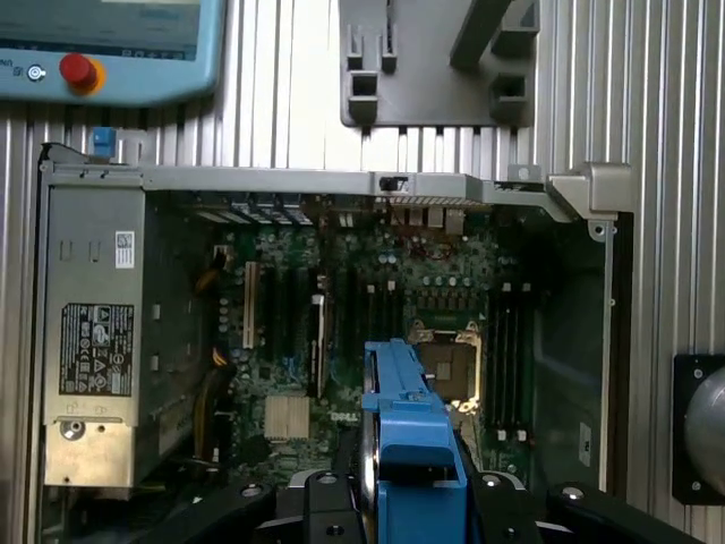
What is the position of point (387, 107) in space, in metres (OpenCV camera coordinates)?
(0.028, -0.180, 0.471)

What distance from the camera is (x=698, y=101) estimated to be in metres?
0.480

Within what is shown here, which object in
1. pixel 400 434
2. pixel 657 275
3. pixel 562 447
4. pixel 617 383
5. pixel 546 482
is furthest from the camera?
pixel 657 275

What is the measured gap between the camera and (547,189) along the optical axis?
1.052 feet

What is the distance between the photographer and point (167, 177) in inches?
11.96

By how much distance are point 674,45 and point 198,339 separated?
587 mm

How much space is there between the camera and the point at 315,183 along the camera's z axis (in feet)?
0.999

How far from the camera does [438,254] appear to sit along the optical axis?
1.504 ft

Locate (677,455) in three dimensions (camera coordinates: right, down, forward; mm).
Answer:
(341, 191, 474)

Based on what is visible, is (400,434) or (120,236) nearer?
(400,434)

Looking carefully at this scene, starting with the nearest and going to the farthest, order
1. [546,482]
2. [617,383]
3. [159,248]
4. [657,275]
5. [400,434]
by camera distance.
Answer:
[400,434] → [617,383] → [159,248] → [546,482] → [657,275]

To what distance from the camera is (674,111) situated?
0.480 meters

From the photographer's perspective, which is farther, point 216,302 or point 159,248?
point 216,302

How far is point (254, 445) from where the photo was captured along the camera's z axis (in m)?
0.393

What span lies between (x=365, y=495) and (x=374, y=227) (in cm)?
37.1

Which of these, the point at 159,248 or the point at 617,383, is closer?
the point at 617,383

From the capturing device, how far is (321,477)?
10.2 centimetres

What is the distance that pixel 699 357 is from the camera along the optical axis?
0.473 metres

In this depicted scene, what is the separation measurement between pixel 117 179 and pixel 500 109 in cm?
35.7

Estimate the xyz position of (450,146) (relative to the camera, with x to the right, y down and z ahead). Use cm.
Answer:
(9.5, -14.0, 47.7)

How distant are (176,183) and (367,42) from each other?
0.280 meters

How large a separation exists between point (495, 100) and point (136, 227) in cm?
36.1

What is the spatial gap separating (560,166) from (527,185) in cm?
18.9
